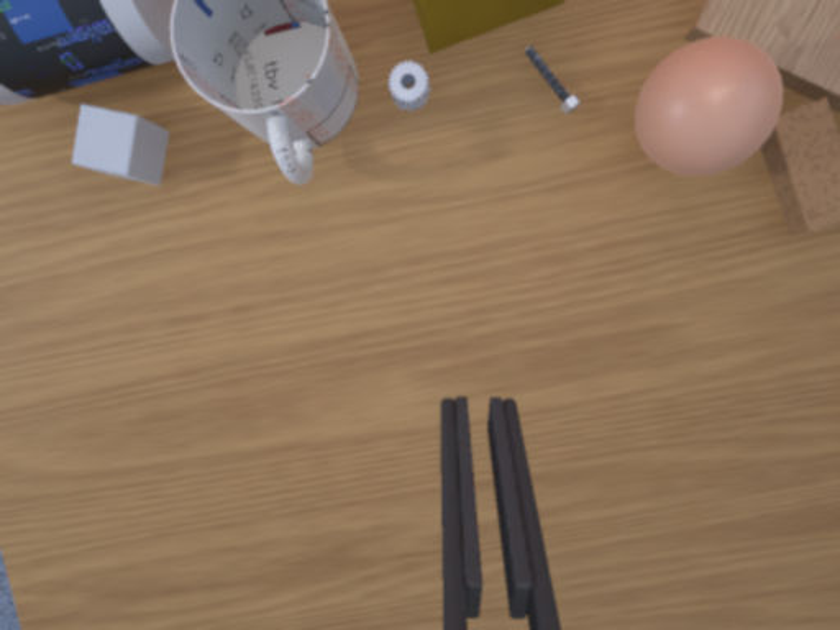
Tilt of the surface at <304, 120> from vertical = 0 deg
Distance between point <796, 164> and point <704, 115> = 8cm
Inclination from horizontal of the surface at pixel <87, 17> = 39 deg
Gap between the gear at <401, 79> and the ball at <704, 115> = 11cm
